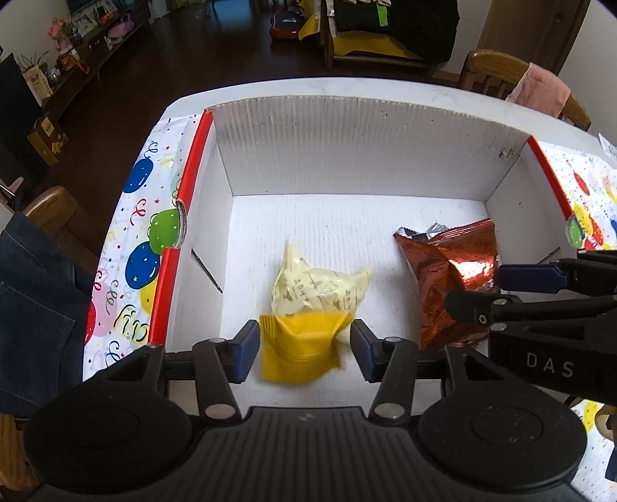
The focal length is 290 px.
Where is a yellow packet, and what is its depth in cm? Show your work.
Pixel: (303, 288)
Edge pixels: (277, 276), (361, 300)
Size in the image = sqrt((361 - 277)^2 + (300 - 276)^2) = 87 px
Physical size: about 6.0 cm
Depth = focal length * physical size / size in the image = 290 * 6.0 / 87 = 20.0 cm
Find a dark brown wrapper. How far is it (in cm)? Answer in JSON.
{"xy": [459, 256], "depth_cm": 17.0}
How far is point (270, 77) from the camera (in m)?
1.59
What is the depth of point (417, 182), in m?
0.26
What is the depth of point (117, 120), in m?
1.48
